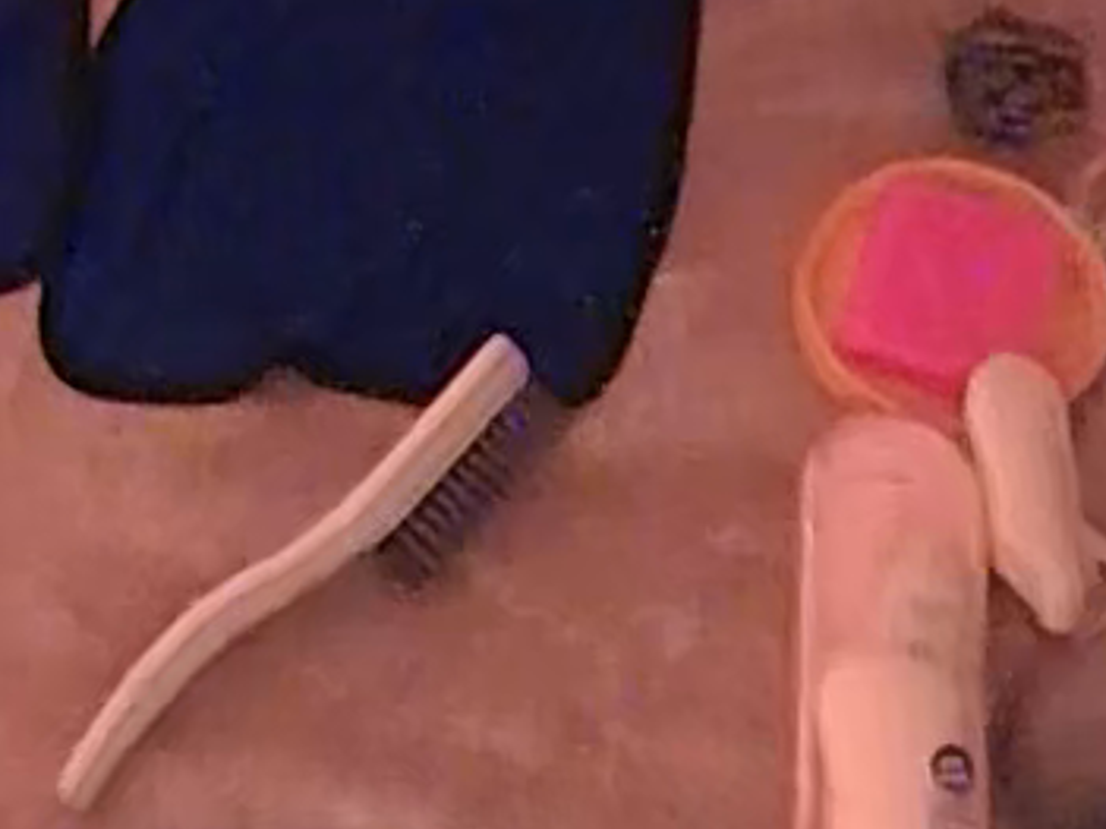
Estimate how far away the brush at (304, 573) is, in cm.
58.7
